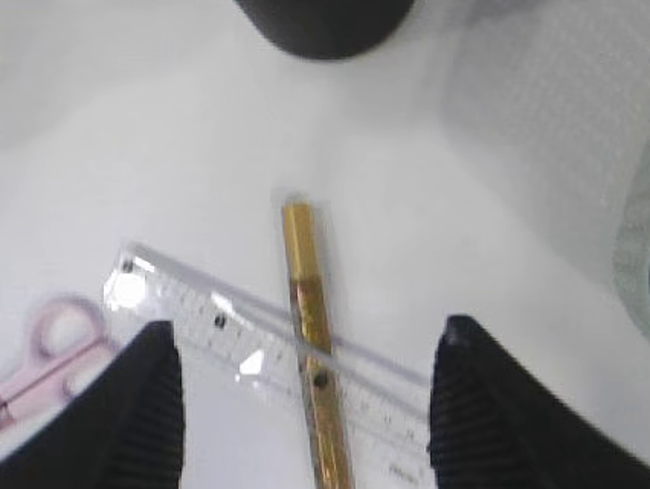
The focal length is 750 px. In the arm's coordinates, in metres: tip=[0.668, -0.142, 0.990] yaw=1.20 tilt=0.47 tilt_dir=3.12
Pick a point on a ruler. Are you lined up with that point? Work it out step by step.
Ruler: at (226, 329)
Where the gripper would land: (375, 248)
Gap right in the image: about -0.064 m
Gap up in the image: about -0.034 m
Image right, in the arm's axes = (cos(yaw), sin(yaw)) = (cos(1.20), sin(1.20)) = (0.362, 0.932)
Image up, in the arm's axes = (-sin(yaw), cos(yaw)) = (-0.932, 0.362)
Move = gap right * image right + gap up * image up = -0.064 * (0.362, 0.932) + (-0.034) * (-0.932, 0.362) = (0.009, -0.072) m
Target = tip + move = (0.668, -0.142) + (0.009, -0.072) = (0.677, -0.214) m
Distance to move = sqrt(0.009^2 + (-0.072)^2) = 0.073 m
Lined up (within 0.02 m)? 0.073 >= 0.02, so no
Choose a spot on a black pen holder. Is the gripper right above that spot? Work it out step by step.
Black pen holder: at (318, 11)
Where the gripper would land: (375, 248)
Gap right in the image: about -0.015 m
Gap up in the image: about 0.084 m
Image right, in the arm's axes = (cos(yaw), sin(yaw)) = (cos(1.20), sin(1.20)) = (0.362, 0.932)
Image up, in the arm's axes = (-sin(yaw), cos(yaw)) = (-0.932, 0.362)
Move = gap right * image right + gap up * image up = -0.015 * (0.362, 0.932) + 0.084 * (-0.932, 0.362) = (-0.084, 0.016) m
Target = tip + move = (0.668, -0.142) + (-0.084, 0.016) = (0.584, -0.126) m
Distance to move = sqrt((-0.084)^2 + 0.016^2) = 0.086 m
Lined up (within 0.02 m)? 0.086 >= 0.02, so no
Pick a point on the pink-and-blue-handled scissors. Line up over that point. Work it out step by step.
Pink-and-blue-handled scissors: at (40, 385)
Where the gripper would land: (375, 248)
Gap right in the image: about -0.147 m
Gap up in the image: about -0.060 m
Image right, in the arm's axes = (cos(yaw), sin(yaw)) = (cos(1.20), sin(1.20)) = (0.362, 0.932)
Image up, in the arm's axes = (-sin(yaw), cos(yaw)) = (-0.932, 0.362)
Move = gap right * image right + gap up * image up = -0.147 * (0.362, 0.932) + (-0.060) * (-0.932, 0.362) = (0.003, -0.159) m
Target = tip + move = (0.668, -0.142) + (0.003, -0.159) = (0.671, -0.301) m
Distance to move = sqrt(0.003^2 + (-0.159)^2) = 0.159 m
Lined up already (within 0.02 m)? 0.159 >= 0.02, so no
